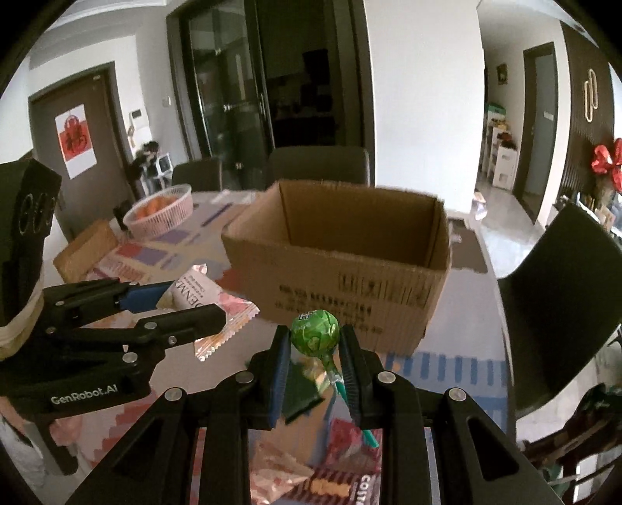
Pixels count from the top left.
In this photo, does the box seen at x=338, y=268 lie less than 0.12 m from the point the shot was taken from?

No

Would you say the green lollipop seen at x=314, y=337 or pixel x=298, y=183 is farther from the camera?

Pixel x=298, y=183 lies farther out.

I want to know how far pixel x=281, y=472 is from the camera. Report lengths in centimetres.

I'd estimate 15.2 cm.

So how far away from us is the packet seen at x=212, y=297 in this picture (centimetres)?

Roughly 13.4 cm from the viewpoint.

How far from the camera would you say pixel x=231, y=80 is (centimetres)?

128.4 cm.

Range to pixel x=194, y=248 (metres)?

Close to 0.522 m.

